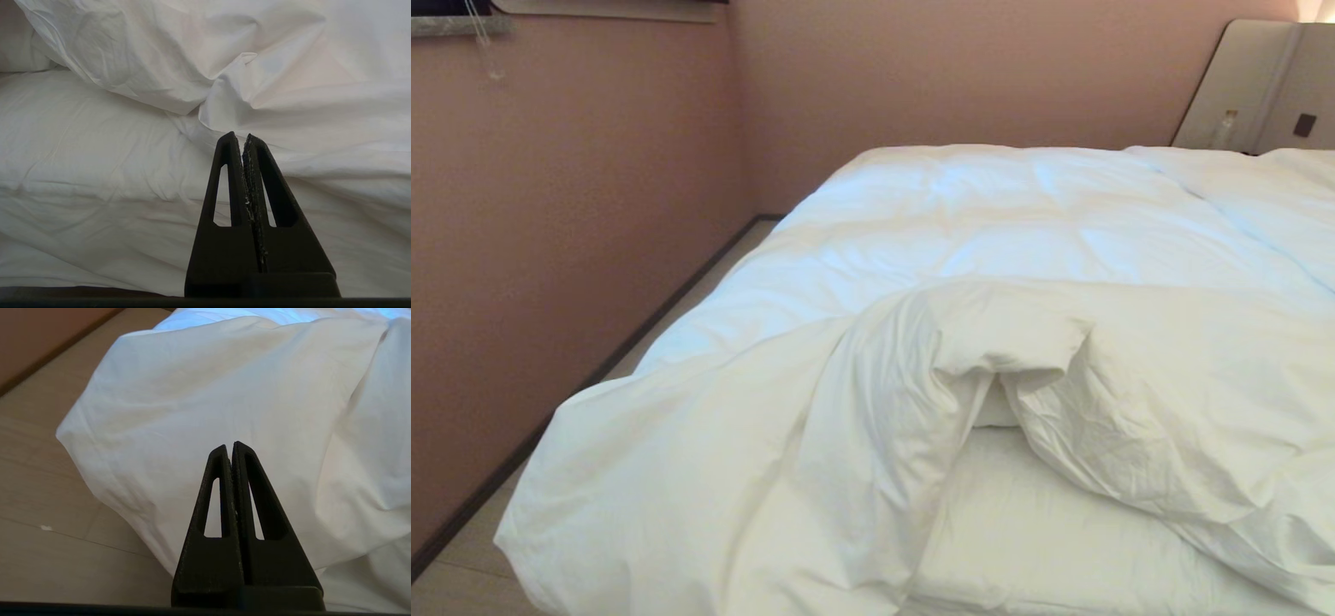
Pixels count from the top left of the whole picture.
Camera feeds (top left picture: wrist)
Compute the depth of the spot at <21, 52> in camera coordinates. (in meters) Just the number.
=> 0.404
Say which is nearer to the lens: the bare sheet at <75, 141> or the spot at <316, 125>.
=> spot at <316, 125>
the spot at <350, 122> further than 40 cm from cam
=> No
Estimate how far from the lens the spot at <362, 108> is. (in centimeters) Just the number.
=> 21.5
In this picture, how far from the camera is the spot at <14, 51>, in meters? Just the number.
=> 0.401
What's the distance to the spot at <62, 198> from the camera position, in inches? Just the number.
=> 13.1
